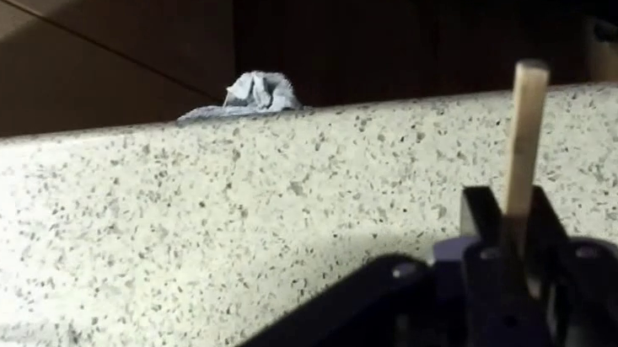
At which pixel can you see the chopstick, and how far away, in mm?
(526, 134), 139 mm

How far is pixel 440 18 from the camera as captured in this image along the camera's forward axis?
1189mm

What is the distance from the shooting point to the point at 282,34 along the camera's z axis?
1268 millimetres

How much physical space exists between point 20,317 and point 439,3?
3.272 feet

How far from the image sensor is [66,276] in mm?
387

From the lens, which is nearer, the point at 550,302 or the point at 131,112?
the point at 550,302

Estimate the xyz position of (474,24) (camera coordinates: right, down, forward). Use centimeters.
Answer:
(32.1, -29.1, 116.9)

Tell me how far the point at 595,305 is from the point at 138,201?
31.1 cm

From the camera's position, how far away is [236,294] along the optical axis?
1.161 ft

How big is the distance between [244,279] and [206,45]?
0.807 meters

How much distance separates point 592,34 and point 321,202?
0.961 meters

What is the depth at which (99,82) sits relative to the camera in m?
0.805

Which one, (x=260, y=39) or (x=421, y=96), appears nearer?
(x=421, y=96)

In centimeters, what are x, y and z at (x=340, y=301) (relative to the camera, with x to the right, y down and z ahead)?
(0.6, 2.3, 11.2)

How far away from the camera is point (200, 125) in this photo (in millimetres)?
372

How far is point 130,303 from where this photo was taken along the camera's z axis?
0.372m

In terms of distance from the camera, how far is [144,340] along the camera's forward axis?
14.47 inches

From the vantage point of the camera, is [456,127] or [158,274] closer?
[456,127]
